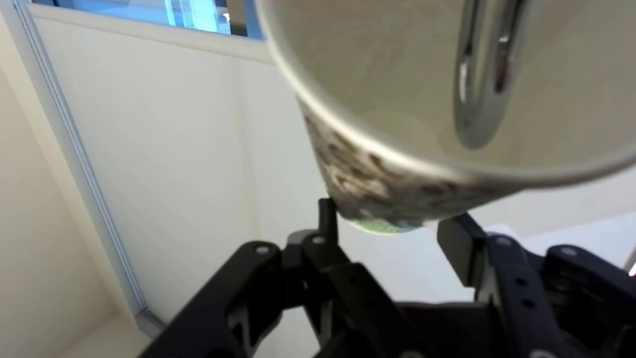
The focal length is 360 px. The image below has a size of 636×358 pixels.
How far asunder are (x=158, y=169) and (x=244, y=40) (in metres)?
0.544

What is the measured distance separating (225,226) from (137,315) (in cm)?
96.7

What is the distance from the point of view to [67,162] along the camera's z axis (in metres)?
1.252

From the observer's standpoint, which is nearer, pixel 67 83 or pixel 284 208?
pixel 284 208

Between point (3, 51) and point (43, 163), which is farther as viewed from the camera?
point (43, 163)

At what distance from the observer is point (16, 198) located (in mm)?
1254

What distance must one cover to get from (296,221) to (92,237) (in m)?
1.063

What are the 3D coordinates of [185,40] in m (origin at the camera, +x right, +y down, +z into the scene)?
(-0.288, -0.297, 0.773)

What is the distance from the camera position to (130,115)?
101.5 cm

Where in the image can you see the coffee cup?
(368, 174)

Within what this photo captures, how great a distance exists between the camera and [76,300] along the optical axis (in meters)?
1.540

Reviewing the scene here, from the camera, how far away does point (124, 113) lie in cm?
102.6

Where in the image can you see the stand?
(481,99)

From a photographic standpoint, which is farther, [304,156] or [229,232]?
[229,232]

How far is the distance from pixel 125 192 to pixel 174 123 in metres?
0.480

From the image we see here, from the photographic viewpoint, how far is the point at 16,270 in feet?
4.319

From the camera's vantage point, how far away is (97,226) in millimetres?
1382

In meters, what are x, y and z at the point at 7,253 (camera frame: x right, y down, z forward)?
(-1.097, 0.256, 1.278)

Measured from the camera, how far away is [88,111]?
1.147 metres
